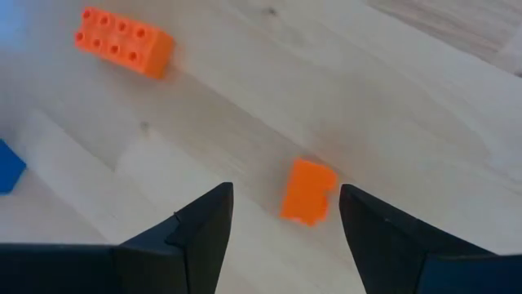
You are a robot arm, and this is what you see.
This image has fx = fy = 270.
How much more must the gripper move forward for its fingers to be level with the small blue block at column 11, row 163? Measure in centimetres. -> 10.7 centimetres
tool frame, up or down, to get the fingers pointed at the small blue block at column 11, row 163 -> Down
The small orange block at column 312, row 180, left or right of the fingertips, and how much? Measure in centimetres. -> Right by 1.8 centimetres
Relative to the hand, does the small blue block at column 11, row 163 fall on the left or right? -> Left
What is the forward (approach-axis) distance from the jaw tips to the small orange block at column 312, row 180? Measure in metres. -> 0.041 metres
